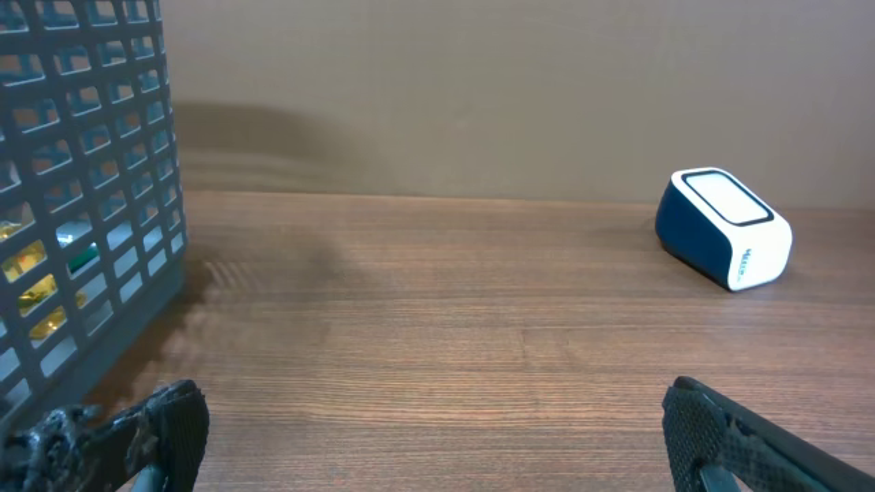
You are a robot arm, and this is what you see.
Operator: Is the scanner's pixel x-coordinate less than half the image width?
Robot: No.
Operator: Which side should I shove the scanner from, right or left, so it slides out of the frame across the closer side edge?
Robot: Left.
